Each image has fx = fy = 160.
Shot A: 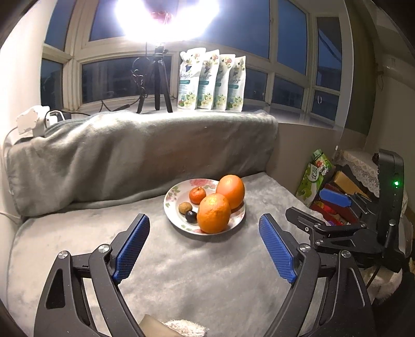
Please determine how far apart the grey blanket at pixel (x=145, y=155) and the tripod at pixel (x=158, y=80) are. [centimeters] 22.4 cm
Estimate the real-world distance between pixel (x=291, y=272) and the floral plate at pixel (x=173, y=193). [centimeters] 32.6 cm
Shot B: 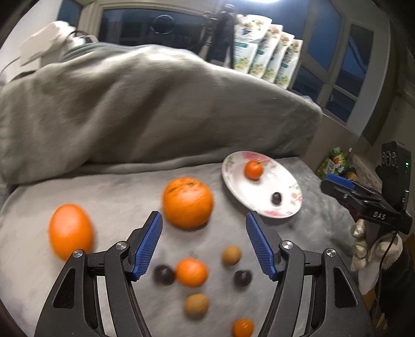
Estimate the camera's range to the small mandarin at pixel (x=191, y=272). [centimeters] 14.5 cm
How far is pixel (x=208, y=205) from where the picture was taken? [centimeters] 20.3 cm
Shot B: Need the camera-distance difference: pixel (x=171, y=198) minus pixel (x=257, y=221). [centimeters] 9.6 cm
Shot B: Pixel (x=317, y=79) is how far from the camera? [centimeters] 122.0 cm
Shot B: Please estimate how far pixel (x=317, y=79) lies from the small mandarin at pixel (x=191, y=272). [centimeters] 202.8 cm
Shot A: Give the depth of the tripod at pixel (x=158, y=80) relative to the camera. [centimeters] 37.7 cm
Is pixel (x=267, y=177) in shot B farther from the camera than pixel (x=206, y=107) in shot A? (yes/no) no
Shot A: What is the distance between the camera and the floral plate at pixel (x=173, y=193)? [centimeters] 36.6 cm
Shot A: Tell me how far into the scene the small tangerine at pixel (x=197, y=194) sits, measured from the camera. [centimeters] 36.2 cm
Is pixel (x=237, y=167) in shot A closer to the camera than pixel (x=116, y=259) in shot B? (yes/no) no
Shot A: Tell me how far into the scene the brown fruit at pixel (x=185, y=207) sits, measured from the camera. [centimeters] 33.4 cm
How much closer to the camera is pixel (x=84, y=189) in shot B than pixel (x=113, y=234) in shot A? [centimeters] 6.4 cm
